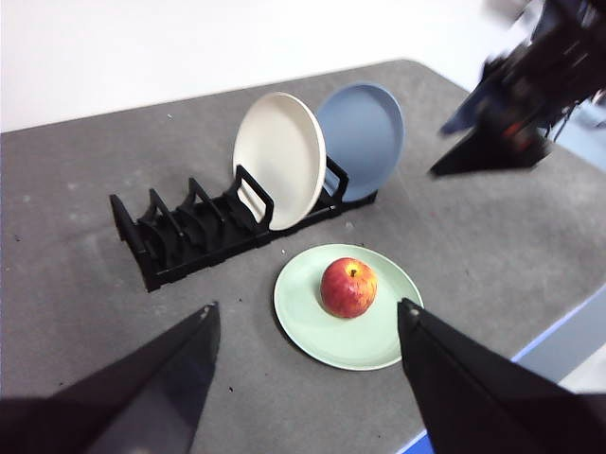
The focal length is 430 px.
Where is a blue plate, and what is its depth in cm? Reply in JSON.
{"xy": [361, 120], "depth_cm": 71.7}
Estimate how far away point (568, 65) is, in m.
0.34
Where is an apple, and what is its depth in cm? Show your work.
Location: (347, 286)
Edges: (341, 317), (355, 259)
Size in pixels = √((355 − 341)² + (317 − 259)²) = 60 px
Real size ≈ 7.8 cm
Distance = focal length × real size ÷ size in pixels = 430 × 7.8 ÷ 60 = 55.9 cm
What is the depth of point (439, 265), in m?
0.67
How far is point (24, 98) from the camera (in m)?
0.75
